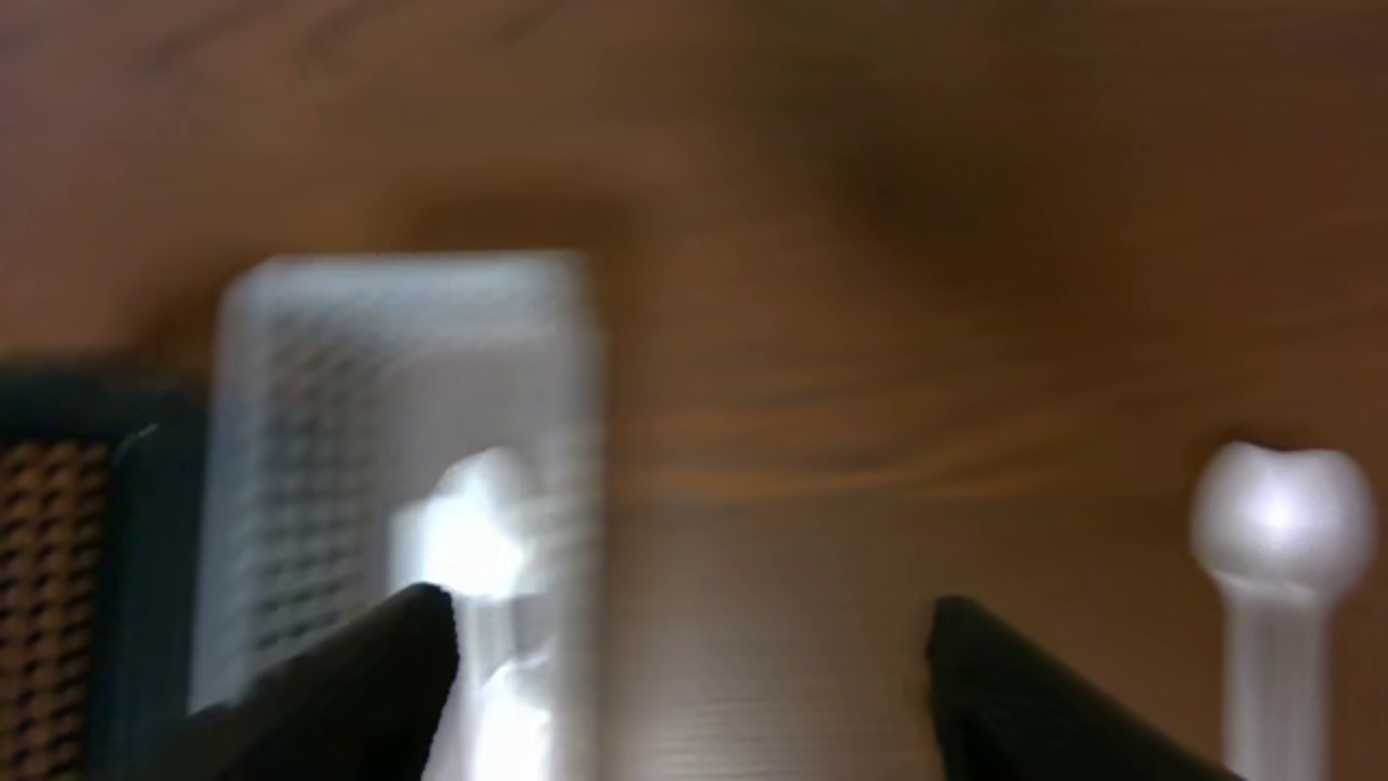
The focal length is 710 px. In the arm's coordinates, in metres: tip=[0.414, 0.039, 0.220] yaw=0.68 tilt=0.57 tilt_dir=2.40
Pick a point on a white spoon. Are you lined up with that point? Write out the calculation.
White spoon: at (1284, 502)
Where the gripper would land: (736, 533)
Offset right in the image ≈ 0.237 m
Offset up in the image ≈ 0.015 m
Image right, in the arm's axes = (cos(yaw), sin(yaw)) = (cos(0.68), sin(0.68)) = (0.778, 0.629)
Image up, in the arm's axes = (-sin(yaw), cos(yaw)) = (-0.629, 0.778)
Move = offset right · image right + offset up · image up = 0.237 · (0.778, 0.629) + 0.015 · (-0.629, 0.778) = (0.175, 0.161) m
Target = tip + move = (0.414, 0.039) + (0.175, 0.161) = (0.589, 0.200) m
Length of the move = √(0.175² + 0.161²) = 0.238 m
Lined up (within 0.02 m)? 0.238 ≥ 0.02, so no
